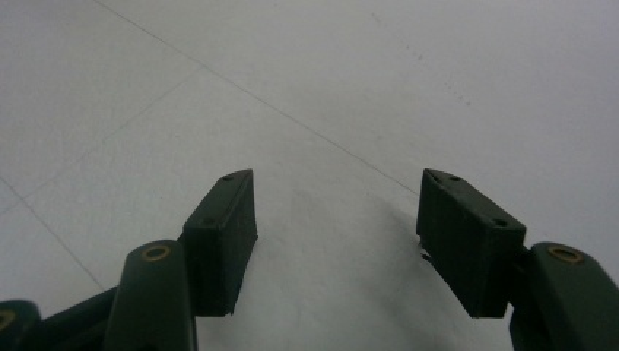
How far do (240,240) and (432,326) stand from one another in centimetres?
6.7

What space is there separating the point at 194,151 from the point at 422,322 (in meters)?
0.106

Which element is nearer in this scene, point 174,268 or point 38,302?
point 174,268

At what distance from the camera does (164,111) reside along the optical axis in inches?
5.62

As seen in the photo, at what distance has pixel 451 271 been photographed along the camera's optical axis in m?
0.077

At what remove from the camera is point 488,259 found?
0.064 m

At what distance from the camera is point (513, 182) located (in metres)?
0.125

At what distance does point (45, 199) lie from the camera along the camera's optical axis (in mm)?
121

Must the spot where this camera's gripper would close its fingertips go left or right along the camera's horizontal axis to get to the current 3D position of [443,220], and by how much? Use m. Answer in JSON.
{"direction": "right", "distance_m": 0.025}

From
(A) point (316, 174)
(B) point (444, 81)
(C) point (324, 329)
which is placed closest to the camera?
(C) point (324, 329)

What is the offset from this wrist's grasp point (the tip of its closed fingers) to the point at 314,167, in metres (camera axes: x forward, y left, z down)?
(0.016, 0.007, -0.010)

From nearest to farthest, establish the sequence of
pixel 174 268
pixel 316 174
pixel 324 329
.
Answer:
pixel 174 268 < pixel 324 329 < pixel 316 174

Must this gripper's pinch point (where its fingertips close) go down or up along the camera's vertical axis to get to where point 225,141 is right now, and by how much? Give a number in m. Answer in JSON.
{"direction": "up", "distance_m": 0.021}

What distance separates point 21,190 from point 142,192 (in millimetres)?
47

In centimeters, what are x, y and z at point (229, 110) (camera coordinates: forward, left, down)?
(14.3, 3.6, -2.9)

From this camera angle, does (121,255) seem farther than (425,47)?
No

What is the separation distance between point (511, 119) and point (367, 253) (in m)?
0.093

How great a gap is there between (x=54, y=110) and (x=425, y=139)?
166mm

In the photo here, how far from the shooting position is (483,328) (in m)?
0.098

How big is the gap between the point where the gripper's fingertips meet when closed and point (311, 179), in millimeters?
16

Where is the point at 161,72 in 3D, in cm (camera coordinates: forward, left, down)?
(15.5, 7.3, -5.0)

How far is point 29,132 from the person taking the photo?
0.448 ft

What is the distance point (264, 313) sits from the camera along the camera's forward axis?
0.101 metres

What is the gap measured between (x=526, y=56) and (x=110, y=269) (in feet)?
0.689

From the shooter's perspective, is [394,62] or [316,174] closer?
[316,174]

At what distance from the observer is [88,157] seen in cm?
13.0

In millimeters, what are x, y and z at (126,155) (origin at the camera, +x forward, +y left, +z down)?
(131, 76, -8)
